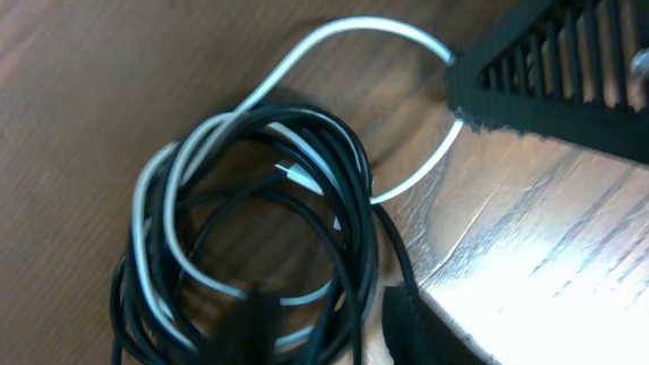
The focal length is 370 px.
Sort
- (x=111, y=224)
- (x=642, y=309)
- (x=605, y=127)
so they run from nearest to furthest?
(x=605, y=127)
(x=642, y=309)
(x=111, y=224)

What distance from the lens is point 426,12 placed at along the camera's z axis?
0.156 metres

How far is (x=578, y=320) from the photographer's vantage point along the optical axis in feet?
0.475

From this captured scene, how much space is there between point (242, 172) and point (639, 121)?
0.139 m

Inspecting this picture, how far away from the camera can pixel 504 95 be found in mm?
105

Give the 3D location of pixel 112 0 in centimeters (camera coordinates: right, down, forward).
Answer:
(-10.7, -9.2, 18.5)

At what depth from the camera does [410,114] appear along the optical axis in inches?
6.21

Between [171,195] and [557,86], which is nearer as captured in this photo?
[557,86]

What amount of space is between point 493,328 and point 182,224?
14.0 centimetres

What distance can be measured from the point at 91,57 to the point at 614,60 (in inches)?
8.47

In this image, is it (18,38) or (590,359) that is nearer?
(590,359)

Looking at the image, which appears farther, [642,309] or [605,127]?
[642,309]

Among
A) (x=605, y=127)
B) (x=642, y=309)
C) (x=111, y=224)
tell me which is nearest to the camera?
(x=605, y=127)

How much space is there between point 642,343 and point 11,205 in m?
0.297

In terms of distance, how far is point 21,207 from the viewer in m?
0.196

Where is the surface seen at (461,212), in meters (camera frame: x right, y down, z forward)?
(0.057, 0.012, 0.154)

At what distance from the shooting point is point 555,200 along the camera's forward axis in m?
0.146

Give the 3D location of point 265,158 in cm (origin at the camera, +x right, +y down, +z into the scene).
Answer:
(-2.6, -1.1, 16.5)

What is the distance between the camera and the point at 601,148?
0.261 feet

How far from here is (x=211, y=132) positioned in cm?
15.2

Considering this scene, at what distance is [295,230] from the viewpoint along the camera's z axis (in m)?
0.166

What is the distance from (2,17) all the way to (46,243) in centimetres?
12.3
